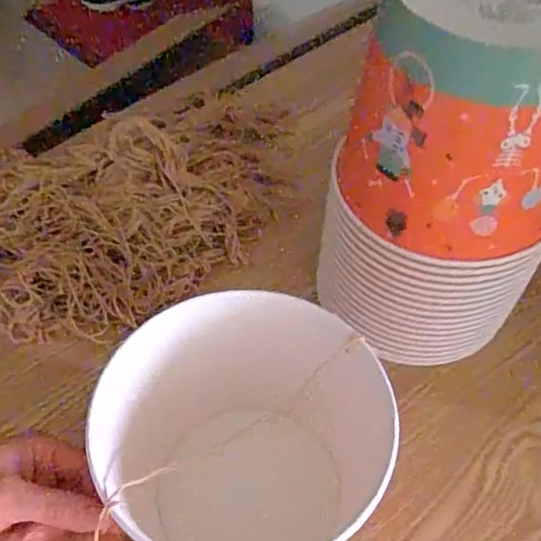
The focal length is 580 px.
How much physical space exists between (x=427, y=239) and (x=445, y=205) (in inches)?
1.06

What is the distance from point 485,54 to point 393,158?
0.251 ft

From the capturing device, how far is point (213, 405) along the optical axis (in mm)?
360

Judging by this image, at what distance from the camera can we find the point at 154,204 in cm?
52.0

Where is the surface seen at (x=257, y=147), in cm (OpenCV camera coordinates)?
(-1.6, -12.1, 61.7)

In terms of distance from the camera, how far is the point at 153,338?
34.0 cm

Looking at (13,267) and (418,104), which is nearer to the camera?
(418,104)

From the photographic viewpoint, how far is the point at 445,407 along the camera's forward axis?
0.451 m

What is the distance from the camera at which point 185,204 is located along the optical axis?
1.726 ft

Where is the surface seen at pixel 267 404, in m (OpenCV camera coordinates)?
(-0.003, 0.086, 0.362)

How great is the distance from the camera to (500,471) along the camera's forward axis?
422 mm

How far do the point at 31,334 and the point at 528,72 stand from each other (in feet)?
1.328

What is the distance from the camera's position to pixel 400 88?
33.4cm

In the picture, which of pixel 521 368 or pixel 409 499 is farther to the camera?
pixel 521 368

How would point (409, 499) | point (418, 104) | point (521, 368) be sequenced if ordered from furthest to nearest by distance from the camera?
1. point (521, 368)
2. point (409, 499)
3. point (418, 104)

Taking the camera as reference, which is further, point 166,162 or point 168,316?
point 166,162

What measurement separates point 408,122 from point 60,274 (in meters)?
0.311

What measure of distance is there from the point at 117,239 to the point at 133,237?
0.014 m

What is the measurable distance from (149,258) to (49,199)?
0.357 feet

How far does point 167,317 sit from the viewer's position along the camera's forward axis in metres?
0.343

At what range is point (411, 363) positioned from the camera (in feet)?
1.542

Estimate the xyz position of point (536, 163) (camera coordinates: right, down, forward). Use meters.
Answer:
(0.141, -0.055, 0.332)

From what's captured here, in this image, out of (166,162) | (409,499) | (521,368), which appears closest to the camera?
(409,499)
